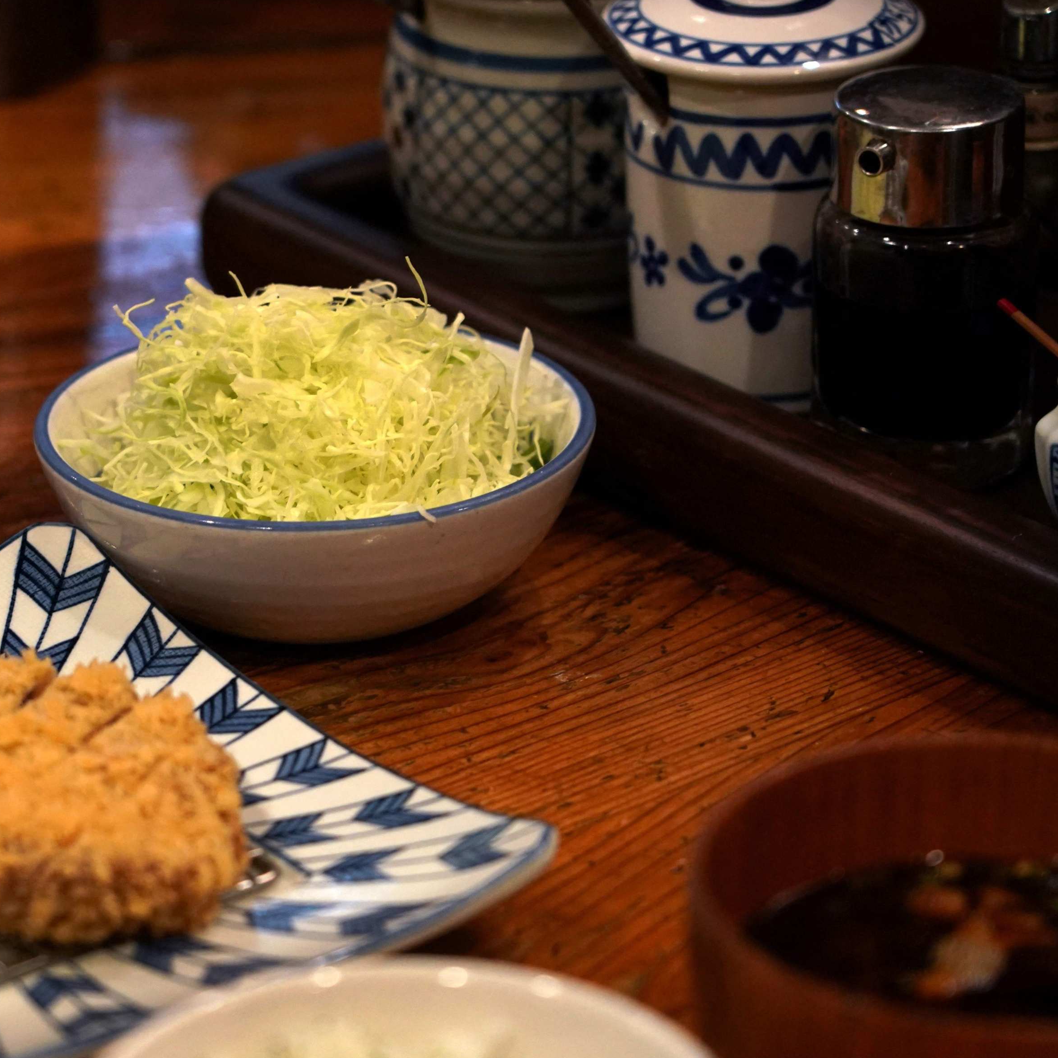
Operator: Distance, the sauce bottle with metal cap at (928, 272) to the bowl of shredded cabbage at (316, 459)? In centimetres, please. Tell me briefly.
Robot: About 18.5 cm apart.
Operator: Less than 210 cm between the lens and the sauce bottle with metal cap at (928, 272)?
Robot: Yes
Operator: depth from camera for the shredded cabbage at (316, 409)
In centimetres, please. Answer in a sentence.
Robot: It's roughly 86.1 cm from the lens.
